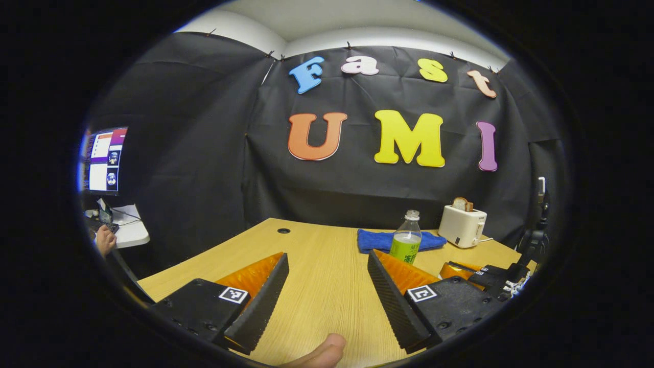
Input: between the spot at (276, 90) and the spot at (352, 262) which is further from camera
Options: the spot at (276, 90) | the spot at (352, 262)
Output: the spot at (276, 90)
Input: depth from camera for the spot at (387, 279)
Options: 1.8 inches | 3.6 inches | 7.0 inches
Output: 3.6 inches
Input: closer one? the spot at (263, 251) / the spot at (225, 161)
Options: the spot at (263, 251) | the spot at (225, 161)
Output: the spot at (263, 251)
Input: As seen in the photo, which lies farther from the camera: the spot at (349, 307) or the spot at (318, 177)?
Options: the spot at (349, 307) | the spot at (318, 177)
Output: the spot at (318, 177)
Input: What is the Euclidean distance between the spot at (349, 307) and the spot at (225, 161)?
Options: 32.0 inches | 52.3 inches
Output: 32.0 inches
